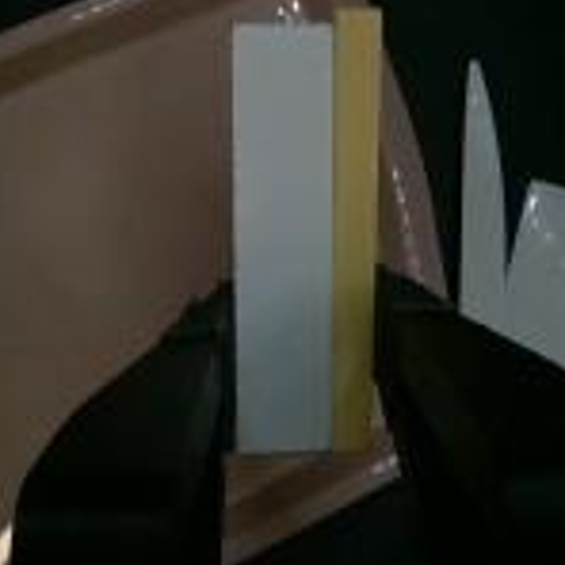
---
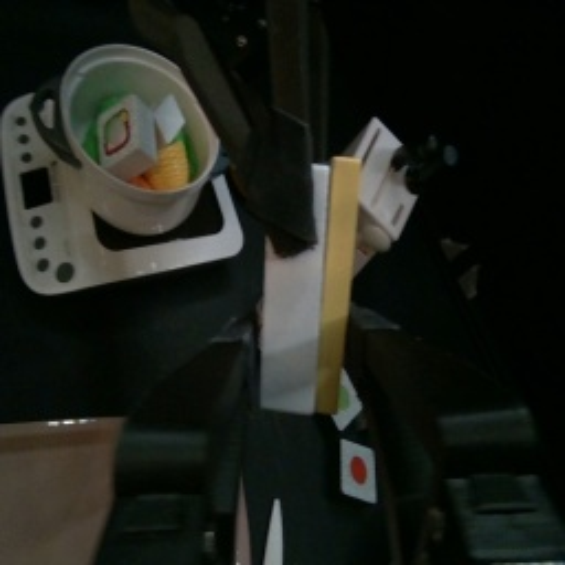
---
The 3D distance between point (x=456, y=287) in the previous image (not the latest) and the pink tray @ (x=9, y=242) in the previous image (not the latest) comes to 15.1 cm.
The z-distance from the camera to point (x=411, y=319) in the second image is 41.8 cm.
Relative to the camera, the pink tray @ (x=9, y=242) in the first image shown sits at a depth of 19.4 cm.
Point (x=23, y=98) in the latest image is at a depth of 29.2 cm.
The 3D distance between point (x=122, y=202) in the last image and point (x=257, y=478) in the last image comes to 19.5 cm.
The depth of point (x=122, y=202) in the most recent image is 25.7 cm.
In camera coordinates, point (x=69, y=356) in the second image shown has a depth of 26.1 cm.
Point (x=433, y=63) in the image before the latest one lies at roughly 21.0 cm from the camera.
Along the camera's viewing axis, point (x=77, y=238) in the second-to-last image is 19.6 cm out.
